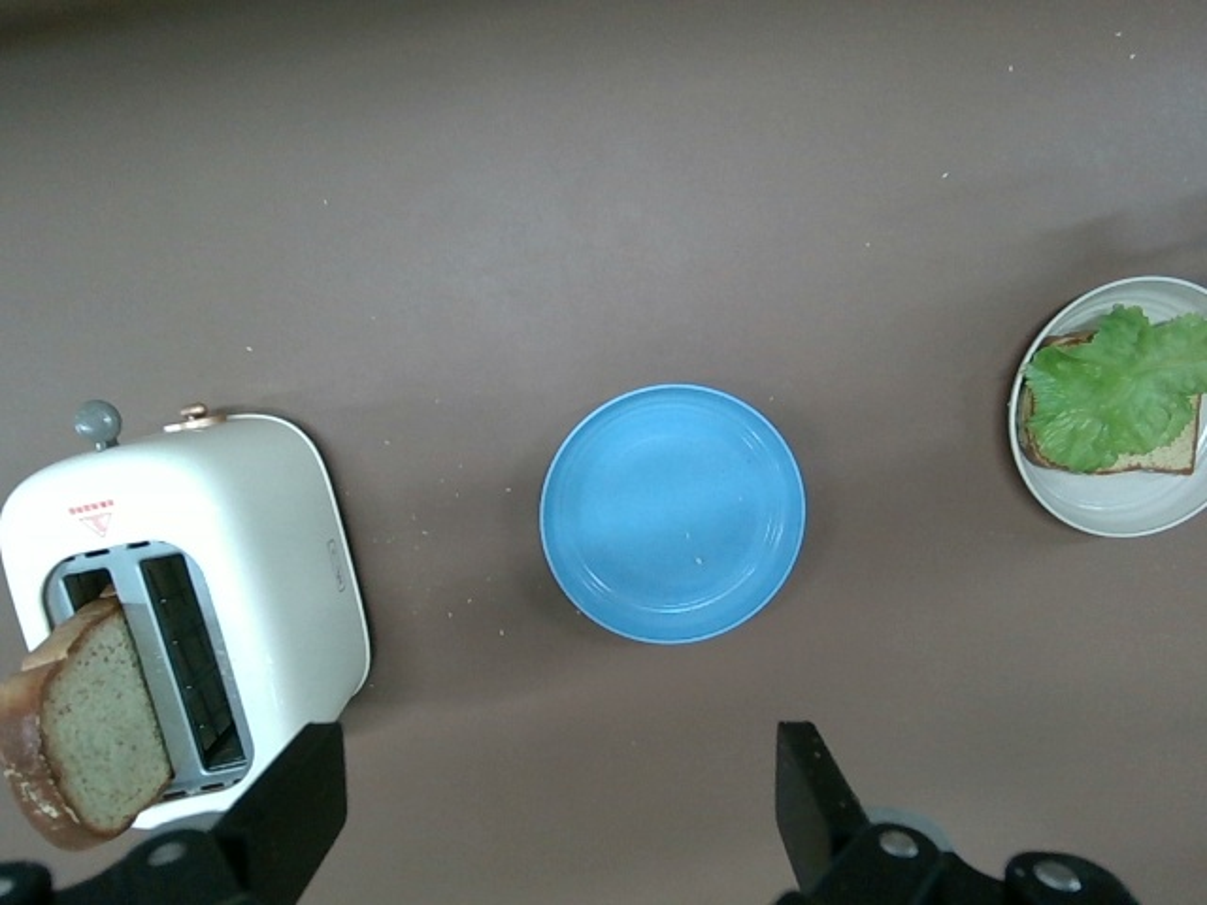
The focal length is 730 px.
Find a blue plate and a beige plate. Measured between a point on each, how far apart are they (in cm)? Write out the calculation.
Blue plate: at (674, 513), depth ≈ 56.0 cm
Beige plate: at (1134, 513), depth ≈ 56.9 cm
Gap across the image ≈ 36.3 cm
Depth gap = 56.9 - 56.0 = 0.9 cm
Distance = sqrt(gap across the image^2 + depth gap^2) = sqrt(36.3^2 + 0.9^2) = 36.3 cm
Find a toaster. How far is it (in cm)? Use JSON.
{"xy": [208, 547], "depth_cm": 39.3}
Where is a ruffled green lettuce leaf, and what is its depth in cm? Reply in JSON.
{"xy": [1123, 378], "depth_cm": 53.1}
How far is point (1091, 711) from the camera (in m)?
0.609
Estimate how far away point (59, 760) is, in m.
0.337
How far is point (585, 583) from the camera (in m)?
0.558
